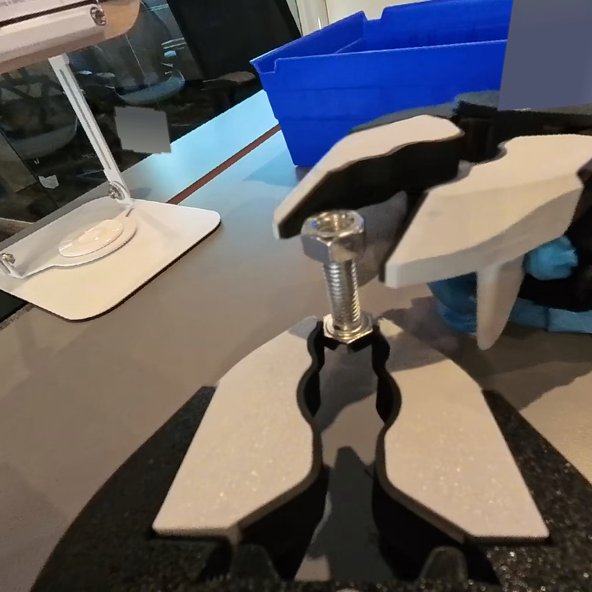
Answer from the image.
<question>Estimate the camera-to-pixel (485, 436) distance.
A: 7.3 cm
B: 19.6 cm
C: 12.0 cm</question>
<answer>A</answer>
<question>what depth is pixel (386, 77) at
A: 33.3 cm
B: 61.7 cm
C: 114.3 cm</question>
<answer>A</answer>
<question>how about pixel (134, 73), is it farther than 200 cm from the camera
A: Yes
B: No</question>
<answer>A</answer>
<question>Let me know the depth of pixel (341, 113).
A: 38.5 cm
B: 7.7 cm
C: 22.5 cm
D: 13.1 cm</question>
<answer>A</answer>
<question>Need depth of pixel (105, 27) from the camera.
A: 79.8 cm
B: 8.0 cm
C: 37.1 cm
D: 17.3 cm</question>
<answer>C</answer>
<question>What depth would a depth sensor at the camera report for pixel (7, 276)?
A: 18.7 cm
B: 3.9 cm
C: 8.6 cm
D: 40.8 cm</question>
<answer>D</answer>
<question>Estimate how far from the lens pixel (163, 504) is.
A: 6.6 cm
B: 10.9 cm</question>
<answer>A</answer>
